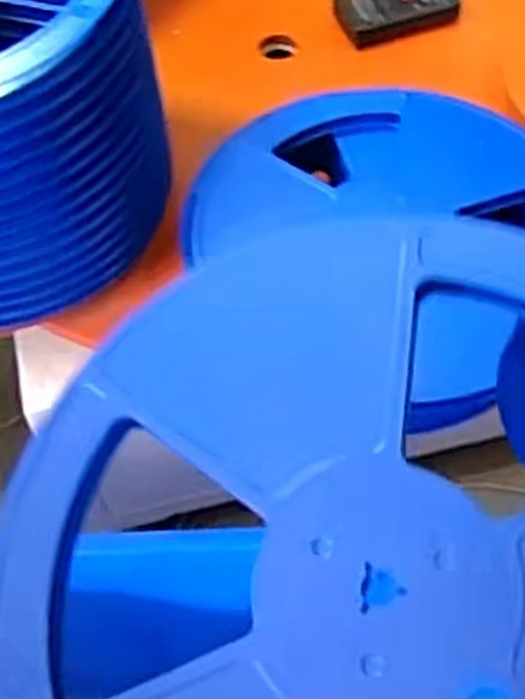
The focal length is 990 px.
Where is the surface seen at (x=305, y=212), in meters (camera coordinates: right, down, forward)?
(0.036, -0.114, 0.814)

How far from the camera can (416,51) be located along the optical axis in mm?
1092

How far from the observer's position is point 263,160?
842mm

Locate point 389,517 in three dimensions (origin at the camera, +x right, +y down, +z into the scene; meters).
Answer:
(0.050, 0.066, 0.392)

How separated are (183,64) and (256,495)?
0.810 m

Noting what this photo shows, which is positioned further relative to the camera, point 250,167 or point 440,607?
point 250,167

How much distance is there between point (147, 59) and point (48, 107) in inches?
3.95

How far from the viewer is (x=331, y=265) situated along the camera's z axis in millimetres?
443

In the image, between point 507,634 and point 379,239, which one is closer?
point 507,634

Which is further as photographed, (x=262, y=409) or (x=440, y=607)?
(x=262, y=409)

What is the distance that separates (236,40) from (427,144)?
35.4cm

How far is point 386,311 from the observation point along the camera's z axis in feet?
1.407

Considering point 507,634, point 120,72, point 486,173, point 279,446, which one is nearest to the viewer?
point 507,634

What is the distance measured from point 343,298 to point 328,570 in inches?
4.71

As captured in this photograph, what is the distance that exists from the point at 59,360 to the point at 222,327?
22.27 inches

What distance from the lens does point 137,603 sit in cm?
94.2

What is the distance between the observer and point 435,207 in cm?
82.7

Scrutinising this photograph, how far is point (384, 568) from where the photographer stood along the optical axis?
38.5 cm

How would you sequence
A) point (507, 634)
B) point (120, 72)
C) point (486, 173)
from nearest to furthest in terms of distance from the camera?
1. point (507, 634)
2. point (120, 72)
3. point (486, 173)

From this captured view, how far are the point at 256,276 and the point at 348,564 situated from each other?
136mm

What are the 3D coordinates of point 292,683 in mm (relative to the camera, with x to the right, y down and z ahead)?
(11, 125, 375)

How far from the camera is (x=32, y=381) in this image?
0.965 m

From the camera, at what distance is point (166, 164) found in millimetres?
843
